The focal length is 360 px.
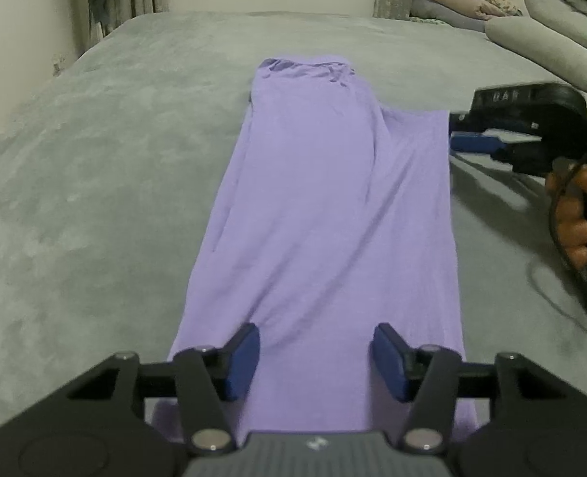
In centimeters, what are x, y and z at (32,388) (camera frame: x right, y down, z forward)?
(-12.8, 7.0, 12.8)

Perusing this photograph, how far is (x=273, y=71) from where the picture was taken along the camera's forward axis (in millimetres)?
432

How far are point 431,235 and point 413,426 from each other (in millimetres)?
166

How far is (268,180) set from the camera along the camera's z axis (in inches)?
10.01

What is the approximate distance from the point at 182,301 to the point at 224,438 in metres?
0.126

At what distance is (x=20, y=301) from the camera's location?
0.164m

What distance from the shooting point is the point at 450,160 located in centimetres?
30.5

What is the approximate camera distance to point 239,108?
0.372 meters

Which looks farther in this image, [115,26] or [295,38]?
[115,26]

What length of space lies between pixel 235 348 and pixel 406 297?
0.100 meters

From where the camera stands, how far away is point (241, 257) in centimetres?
19.5

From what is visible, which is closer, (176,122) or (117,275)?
(117,275)

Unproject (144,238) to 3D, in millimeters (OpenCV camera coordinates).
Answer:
(-94, -1, 211)

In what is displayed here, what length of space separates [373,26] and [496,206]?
0.974m

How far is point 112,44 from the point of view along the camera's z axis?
78.5 centimetres

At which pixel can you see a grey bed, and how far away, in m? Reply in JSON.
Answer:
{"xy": [67, 186], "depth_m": 0.252}

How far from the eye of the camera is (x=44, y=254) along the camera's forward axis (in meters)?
0.194

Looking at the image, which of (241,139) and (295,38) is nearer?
(241,139)
